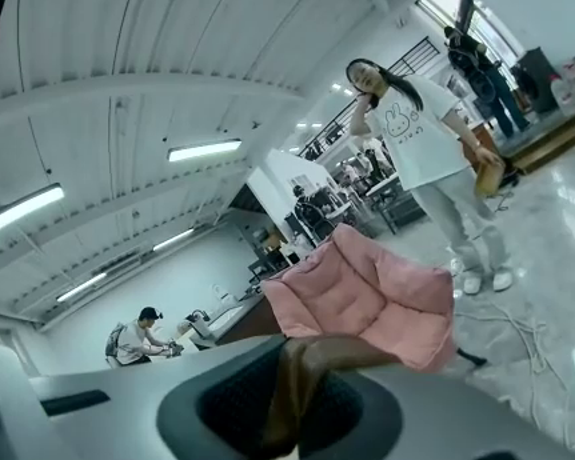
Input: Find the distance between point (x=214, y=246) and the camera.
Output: I'd estimate 4.794m.
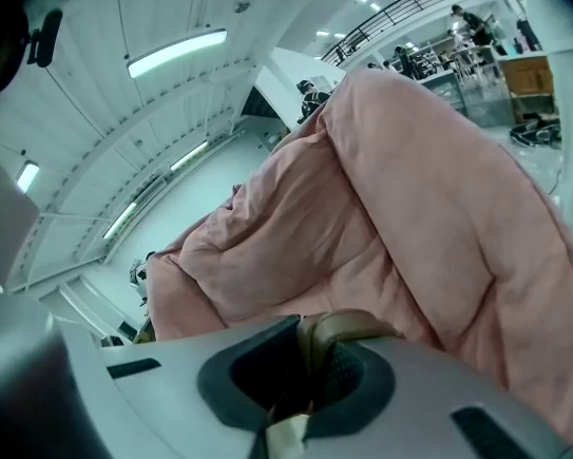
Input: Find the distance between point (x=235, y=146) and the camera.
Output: I'd estimate 4.300m.
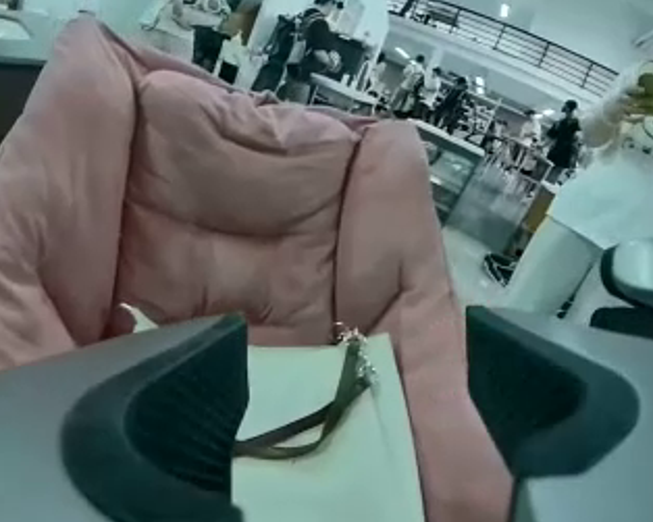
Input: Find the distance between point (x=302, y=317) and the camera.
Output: I'd estimate 0.523m.
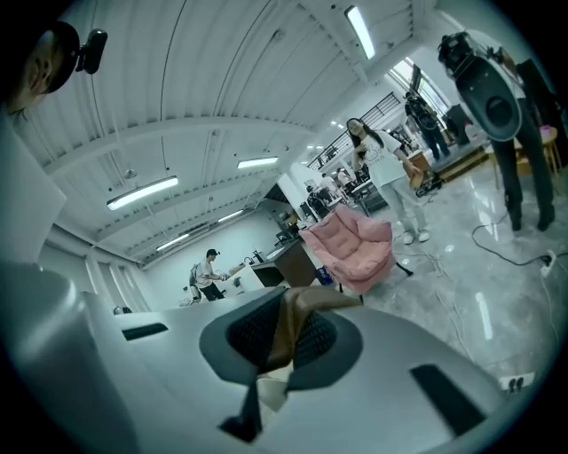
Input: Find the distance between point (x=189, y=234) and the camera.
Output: I'd estimate 4.020m.
